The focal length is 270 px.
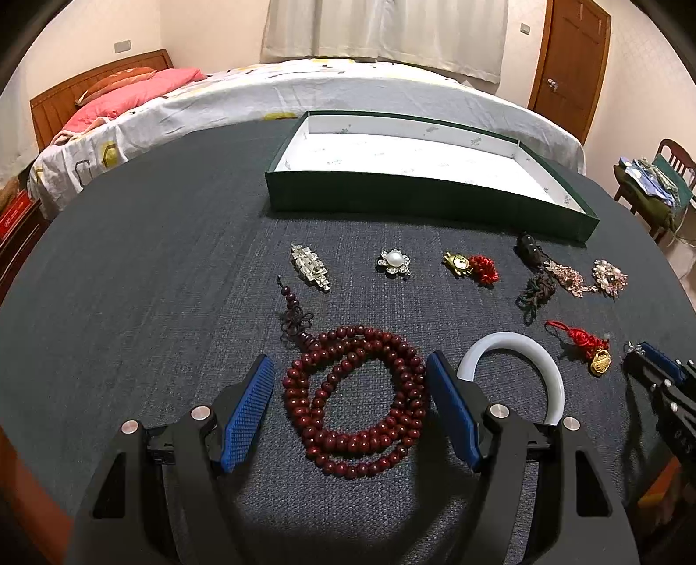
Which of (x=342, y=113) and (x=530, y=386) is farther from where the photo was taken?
(x=342, y=113)

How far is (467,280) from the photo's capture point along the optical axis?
0.538 feet

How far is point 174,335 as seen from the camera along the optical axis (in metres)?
0.129

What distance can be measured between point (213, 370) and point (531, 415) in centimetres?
16.7

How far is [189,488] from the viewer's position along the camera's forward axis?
0.041 metres

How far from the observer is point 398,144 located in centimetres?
31.5

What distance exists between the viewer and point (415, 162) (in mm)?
280

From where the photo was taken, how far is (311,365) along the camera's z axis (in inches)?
4.73

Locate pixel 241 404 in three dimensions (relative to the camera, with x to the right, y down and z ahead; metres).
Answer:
(-0.036, 0.040, 0.078)

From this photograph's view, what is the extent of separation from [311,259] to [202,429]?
0.387ft

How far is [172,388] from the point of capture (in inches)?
4.28

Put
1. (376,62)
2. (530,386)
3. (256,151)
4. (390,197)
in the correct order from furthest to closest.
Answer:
(376,62) > (256,151) > (390,197) > (530,386)

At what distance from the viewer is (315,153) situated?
11.20 inches

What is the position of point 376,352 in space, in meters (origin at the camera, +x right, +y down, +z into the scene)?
(0.014, 0.034, 0.126)

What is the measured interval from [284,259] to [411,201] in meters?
0.103

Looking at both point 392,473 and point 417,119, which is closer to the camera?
point 392,473

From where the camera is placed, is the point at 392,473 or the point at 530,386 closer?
the point at 392,473

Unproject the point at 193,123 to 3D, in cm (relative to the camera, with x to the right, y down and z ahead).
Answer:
(-37.1, -38.6, 48.6)

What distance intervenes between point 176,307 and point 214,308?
0.028m

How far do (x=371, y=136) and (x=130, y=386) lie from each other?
378mm

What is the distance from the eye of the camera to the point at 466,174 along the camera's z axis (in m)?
0.271

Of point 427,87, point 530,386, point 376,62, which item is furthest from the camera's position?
point 376,62

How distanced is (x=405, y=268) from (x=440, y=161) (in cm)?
20.0
